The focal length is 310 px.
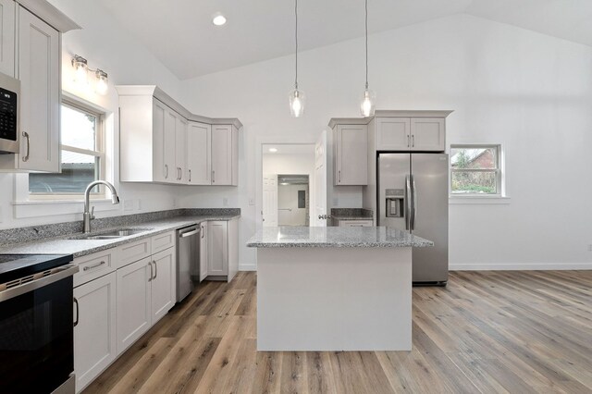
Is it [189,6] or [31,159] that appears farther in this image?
[189,6]

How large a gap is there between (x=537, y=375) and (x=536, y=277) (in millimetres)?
3014

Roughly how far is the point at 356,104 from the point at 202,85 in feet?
7.89

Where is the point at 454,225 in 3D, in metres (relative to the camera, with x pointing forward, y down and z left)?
(4.71, 0.43, -2.43)

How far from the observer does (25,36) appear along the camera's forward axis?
5.60 feet

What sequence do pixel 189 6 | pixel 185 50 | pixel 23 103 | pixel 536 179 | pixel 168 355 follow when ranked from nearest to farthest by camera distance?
pixel 23 103 → pixel 168 355 → pixel 189 6 → pixel 185 50 → pixel 536 179

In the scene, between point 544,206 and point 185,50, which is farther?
point 544,206

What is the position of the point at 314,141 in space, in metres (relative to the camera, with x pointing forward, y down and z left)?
(4.72, -0.86, -0.28)

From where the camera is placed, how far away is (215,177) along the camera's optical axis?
4477 mm

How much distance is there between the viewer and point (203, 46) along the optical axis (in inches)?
155

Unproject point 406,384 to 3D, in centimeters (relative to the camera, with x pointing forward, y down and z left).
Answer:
(192, 117, -69)

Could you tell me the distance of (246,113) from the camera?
15.6 ft

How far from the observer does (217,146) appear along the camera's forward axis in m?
4.46

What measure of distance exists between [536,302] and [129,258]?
13.3 ft

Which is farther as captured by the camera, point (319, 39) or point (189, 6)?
point (319, 39)

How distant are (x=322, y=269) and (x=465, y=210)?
11.2 feet

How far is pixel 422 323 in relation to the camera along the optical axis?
2848 mm

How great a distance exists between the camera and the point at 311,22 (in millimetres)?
3984

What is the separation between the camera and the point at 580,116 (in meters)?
4.76

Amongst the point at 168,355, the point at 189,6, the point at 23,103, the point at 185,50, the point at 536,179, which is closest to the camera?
the point at 23,103

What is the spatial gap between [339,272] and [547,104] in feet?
15.5

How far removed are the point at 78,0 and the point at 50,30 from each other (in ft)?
3.05

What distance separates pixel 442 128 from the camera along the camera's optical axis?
410 centimetres
